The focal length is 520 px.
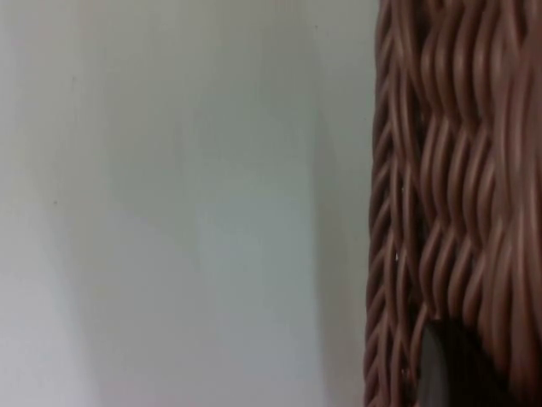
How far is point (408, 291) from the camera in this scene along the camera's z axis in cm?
13.3

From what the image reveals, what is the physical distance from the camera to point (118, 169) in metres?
0.189

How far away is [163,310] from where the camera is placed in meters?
0.206

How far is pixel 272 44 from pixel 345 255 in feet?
0.333

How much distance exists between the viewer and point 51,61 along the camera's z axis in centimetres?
17.4

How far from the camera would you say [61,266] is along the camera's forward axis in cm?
18.4

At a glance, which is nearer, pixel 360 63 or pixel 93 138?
pixel 93 138

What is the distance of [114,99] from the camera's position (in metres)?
0.185

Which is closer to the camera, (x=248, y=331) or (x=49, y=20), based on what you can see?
(x=49, y=20)

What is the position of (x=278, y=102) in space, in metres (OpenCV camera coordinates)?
(0.003, -0.042, 0.217)

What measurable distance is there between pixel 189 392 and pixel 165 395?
0.010 m

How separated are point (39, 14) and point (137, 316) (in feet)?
0.362

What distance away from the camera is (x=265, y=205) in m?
0.221

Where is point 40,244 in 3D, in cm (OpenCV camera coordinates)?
(-7.8, 1.4, 18.0)

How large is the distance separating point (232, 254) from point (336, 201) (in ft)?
0.184

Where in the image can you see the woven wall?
[450,170]

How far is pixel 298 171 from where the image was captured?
0.227m
